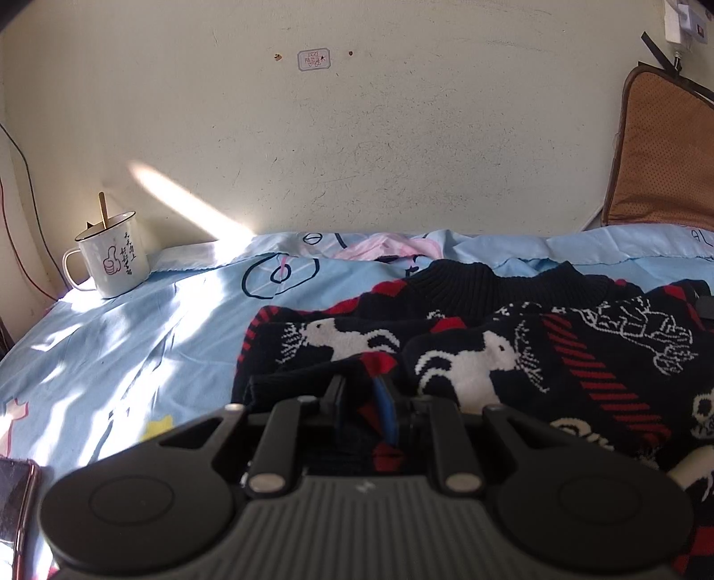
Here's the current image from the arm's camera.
[request] What's the camera depth reading for the surface at (505, 308)?
[reply] 19.0 cm
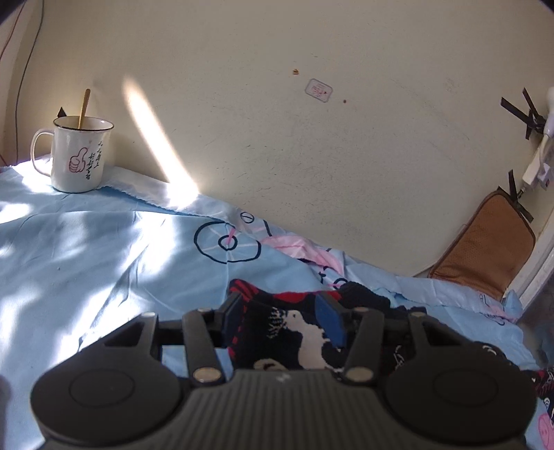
[request] What's the camera depth reading for the surface at (485, 312)?
[reply] 42.1 cm
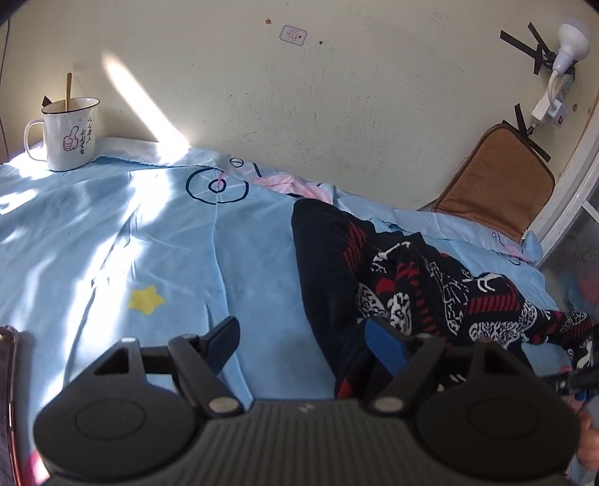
[request] What's the camera depth reading for the surface at (169, 279)?
[reply] 20.2 cm
